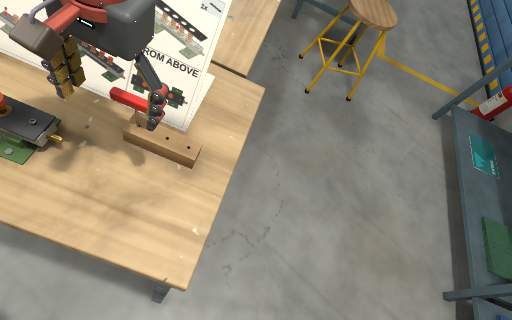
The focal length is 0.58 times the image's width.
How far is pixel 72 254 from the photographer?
4.043 feet

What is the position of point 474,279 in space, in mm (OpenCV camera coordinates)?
(1134, 620, 1567)

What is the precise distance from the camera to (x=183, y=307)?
1.27 meters

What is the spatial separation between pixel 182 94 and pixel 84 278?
99.8cm

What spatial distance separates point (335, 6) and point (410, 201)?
192.4 cm

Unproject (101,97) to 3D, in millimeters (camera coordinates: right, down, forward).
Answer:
(-329, -133, 644)

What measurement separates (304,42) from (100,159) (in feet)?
7.08

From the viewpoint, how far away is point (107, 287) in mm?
1217

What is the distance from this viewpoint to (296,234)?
5.213 ft

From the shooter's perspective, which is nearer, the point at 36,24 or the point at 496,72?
the point at 36,24

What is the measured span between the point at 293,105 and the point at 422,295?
4.410ft

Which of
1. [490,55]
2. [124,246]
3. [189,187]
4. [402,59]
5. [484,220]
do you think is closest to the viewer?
[124,246]

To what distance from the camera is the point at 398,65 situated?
105.31 inches

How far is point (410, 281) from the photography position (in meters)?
1.67

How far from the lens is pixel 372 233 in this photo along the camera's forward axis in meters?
1.74

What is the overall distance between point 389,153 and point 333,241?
2.774 ft

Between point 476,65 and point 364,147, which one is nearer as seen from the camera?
point 364,147

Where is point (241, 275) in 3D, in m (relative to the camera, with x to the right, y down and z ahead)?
(-0.067, 0.537, 1.402)

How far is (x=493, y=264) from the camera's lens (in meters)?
1.62

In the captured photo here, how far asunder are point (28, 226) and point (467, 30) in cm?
441.5

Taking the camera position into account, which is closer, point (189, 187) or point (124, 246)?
point (124, 246)

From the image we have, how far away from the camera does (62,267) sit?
3.940 ft

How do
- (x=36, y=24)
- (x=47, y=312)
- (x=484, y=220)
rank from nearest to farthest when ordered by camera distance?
1. (x=36, y=24)
2. (x=47, y=312)
3. (x=484, y=220)
